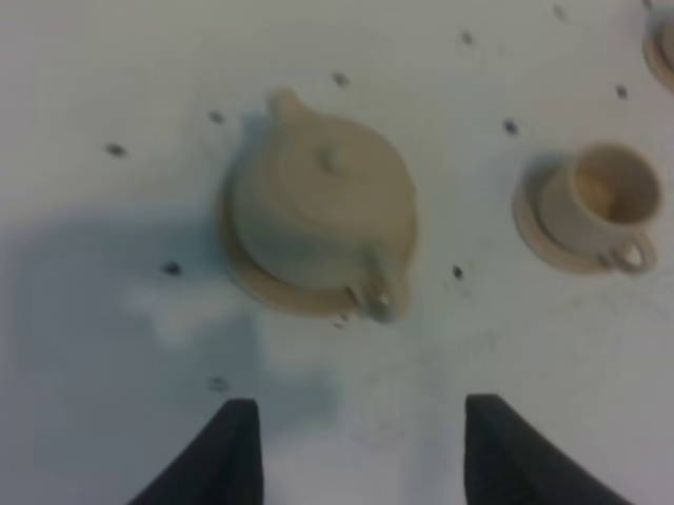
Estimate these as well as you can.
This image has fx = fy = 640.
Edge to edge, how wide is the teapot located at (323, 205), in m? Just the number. 0.091
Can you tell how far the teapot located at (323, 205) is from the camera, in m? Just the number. 0.277
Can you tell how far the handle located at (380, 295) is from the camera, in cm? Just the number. 30.5
